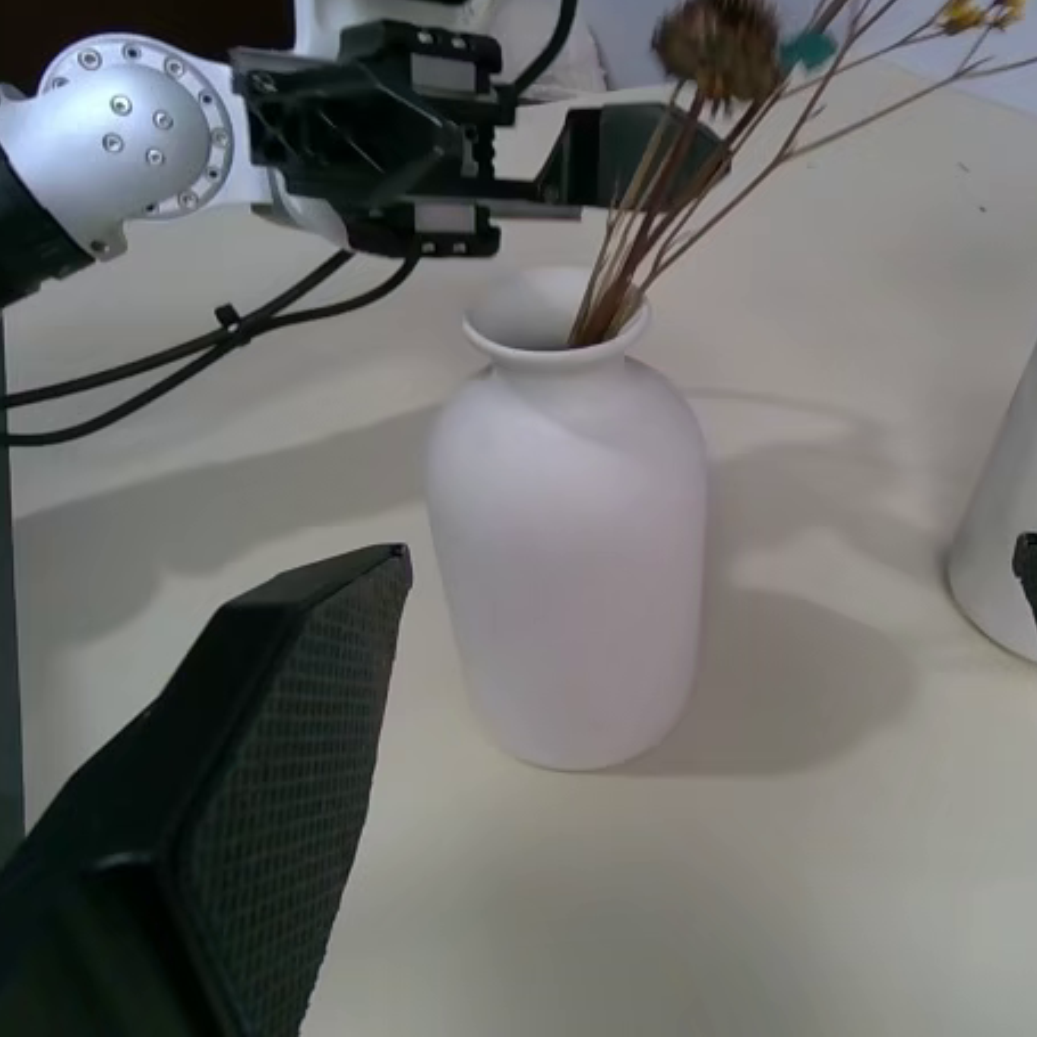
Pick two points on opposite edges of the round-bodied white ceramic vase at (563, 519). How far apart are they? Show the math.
Actual span ≈ 6.9 cm
Opposite edges: (431, 519), (705, 519)
Apparent span = 705 - 431 = 274 px
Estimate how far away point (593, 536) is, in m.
0.207
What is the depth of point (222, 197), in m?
0.282
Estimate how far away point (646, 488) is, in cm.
21.0
